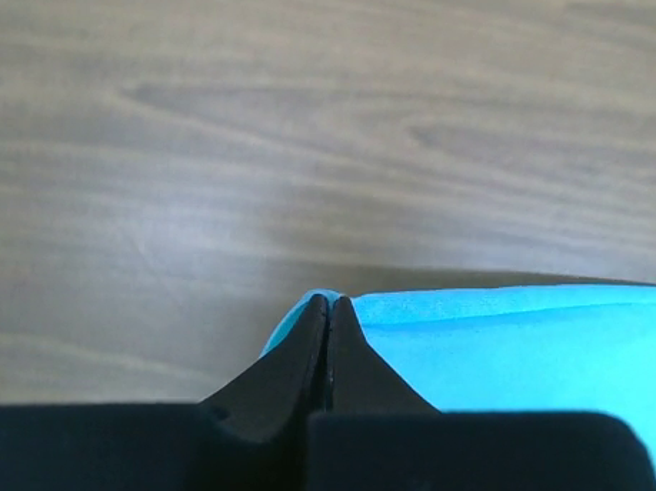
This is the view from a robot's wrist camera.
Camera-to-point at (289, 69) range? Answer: 23.9cm
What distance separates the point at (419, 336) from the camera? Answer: 24.1cm
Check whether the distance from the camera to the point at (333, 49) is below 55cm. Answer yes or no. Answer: Yes
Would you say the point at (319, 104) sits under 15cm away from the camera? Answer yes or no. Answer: No
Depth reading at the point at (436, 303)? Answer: 24.2cm
